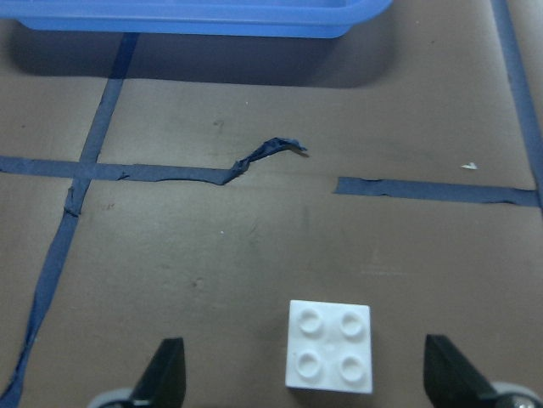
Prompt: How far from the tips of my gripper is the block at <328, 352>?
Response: 0.013 m.

